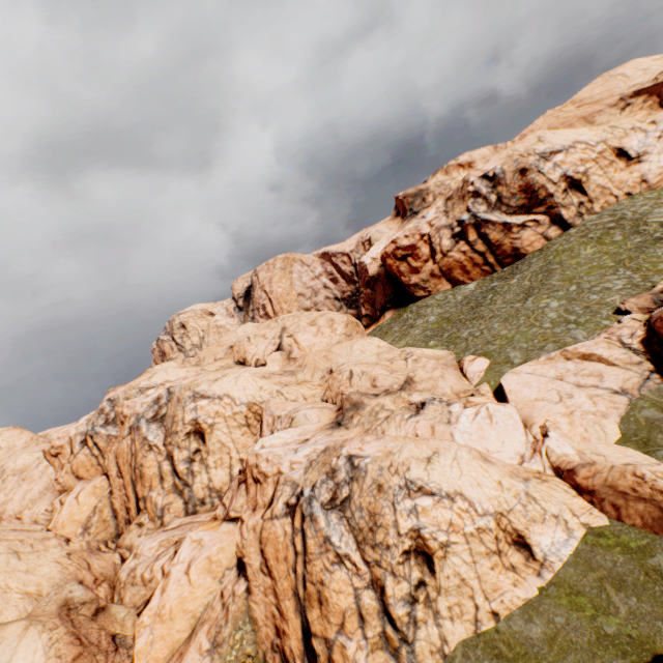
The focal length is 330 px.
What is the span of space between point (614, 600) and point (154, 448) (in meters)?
35.9

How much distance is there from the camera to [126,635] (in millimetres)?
18922

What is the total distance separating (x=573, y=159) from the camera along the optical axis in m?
43.0

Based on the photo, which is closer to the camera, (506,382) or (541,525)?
(541,525)

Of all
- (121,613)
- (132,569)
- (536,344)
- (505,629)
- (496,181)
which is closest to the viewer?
(505,629)

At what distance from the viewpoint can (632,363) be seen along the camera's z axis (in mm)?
21250

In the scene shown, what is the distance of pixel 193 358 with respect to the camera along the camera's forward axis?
217 ft

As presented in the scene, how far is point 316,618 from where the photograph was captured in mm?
14820

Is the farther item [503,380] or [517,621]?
[503,380]

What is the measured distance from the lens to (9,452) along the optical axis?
52.2 metres

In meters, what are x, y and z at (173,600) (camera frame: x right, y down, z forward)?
(-9.49, 16.14, 19.91)

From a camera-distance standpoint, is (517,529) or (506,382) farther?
(506,382)

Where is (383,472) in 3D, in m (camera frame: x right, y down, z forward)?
(2.50, 6.76, 15.84)

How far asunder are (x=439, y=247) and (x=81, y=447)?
58679 mm

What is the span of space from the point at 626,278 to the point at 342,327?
32983 mm

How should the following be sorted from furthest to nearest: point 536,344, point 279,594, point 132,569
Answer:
point 536,344 > point 132,569 > point 279,594

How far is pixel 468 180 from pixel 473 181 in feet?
4.38

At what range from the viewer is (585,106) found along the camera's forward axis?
54.7 m

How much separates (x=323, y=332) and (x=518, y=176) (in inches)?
1352

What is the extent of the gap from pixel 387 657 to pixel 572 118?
74.8 m

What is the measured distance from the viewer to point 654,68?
5016cm

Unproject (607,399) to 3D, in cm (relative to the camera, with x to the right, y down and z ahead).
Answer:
(1714, 421, 2058)

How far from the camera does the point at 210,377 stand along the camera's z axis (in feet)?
124
